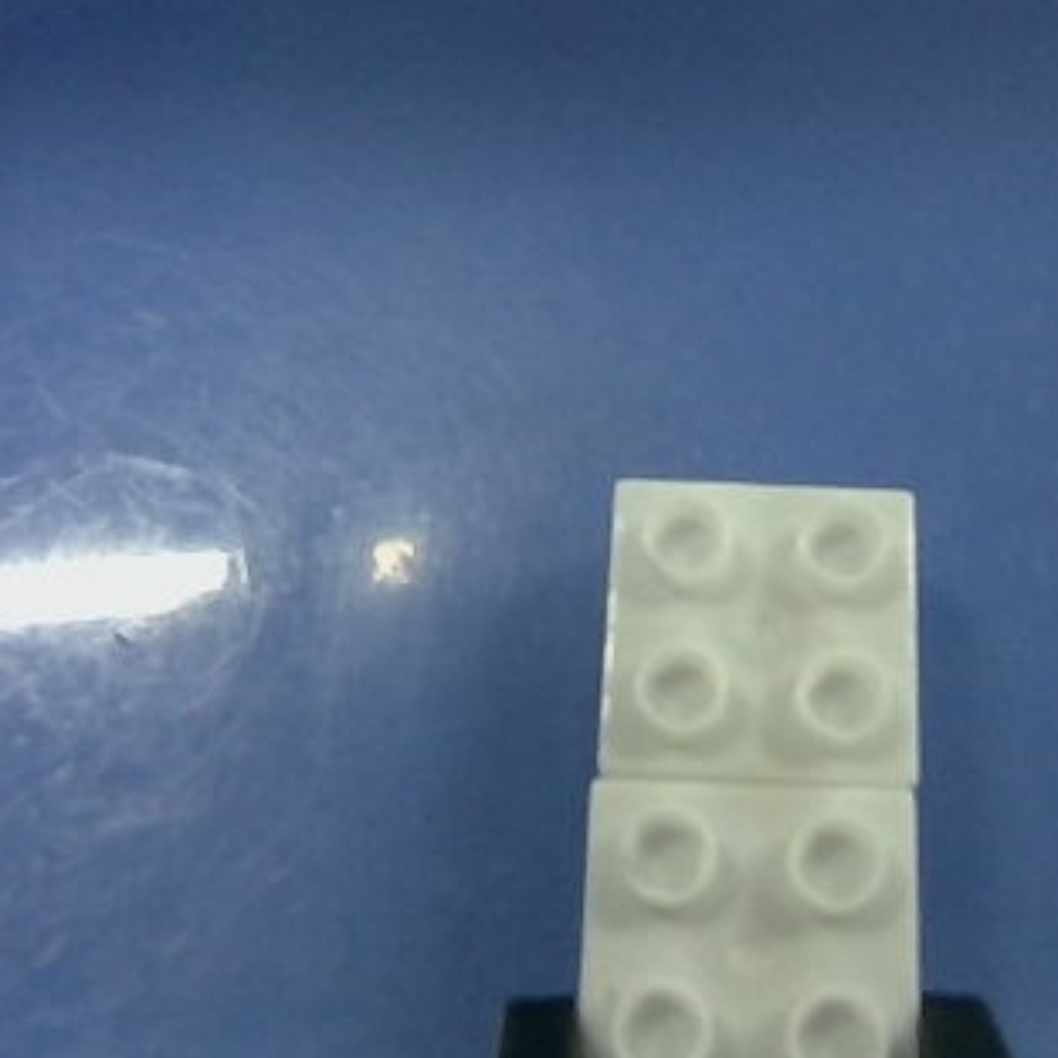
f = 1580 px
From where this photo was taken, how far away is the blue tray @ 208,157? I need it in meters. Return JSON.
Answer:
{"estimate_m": 0.208}
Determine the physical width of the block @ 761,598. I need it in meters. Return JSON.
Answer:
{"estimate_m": 0.031}
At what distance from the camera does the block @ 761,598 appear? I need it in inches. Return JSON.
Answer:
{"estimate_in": 6.4}
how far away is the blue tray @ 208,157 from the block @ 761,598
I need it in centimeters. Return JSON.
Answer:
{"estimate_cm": 10.0}
